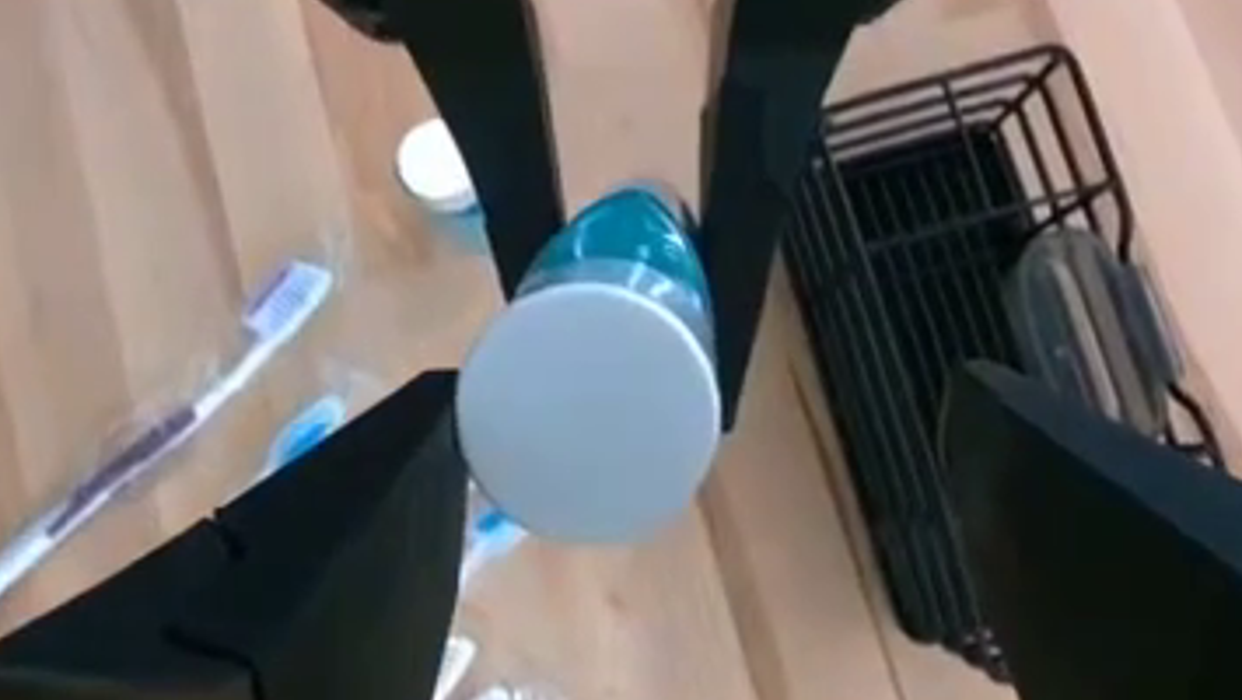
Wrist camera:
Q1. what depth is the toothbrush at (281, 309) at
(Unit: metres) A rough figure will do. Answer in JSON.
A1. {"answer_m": 0.39}

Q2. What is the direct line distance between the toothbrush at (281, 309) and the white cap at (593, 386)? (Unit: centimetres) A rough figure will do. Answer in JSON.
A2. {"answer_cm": 32}

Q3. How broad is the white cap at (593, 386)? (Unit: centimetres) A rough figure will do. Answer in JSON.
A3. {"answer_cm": 2}

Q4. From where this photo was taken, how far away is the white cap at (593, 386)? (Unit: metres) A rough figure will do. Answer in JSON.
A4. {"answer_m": 0.09}

